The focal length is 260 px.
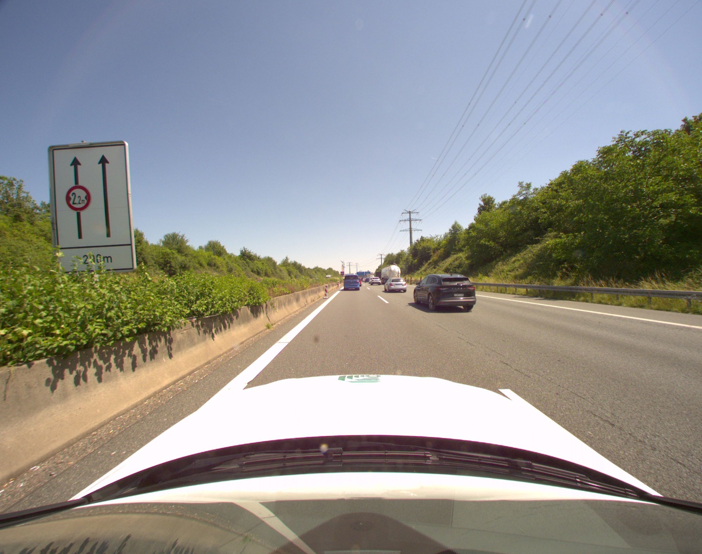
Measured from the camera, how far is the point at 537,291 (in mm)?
18745

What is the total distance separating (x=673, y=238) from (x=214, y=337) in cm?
2280

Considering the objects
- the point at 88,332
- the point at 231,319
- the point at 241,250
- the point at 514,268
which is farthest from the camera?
the point at 241,250

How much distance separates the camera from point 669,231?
47.9 feet

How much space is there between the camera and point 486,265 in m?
37.7

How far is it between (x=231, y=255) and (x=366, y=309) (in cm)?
6334

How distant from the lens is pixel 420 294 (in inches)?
528

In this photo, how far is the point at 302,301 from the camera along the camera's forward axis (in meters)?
13.9

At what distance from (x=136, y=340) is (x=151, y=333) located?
0.62 ft

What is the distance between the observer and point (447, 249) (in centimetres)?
6129

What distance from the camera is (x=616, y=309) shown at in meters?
10.8

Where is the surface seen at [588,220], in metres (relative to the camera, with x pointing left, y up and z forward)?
(-14.26, 3.31, 16.14)

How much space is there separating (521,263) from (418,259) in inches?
1981

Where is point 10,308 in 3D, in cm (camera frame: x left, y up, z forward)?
(315, -30, 239)

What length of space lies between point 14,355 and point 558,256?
25.0 meters

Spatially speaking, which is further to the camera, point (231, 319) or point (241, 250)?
point (241, 250)

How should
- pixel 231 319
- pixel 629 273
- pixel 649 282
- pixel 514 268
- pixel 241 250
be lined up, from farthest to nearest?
pixel 241 250, pixel 514 268, pixel 629 273, pixel 649 282, pixel 231 319

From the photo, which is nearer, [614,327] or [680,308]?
[614,327]

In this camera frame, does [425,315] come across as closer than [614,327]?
No

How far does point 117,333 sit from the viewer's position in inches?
118

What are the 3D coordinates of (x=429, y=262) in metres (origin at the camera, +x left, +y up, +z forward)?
(-18.45, 3.14, 65.63)

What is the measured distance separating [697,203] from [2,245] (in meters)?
45.1

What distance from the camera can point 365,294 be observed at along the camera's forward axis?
73.4 feet
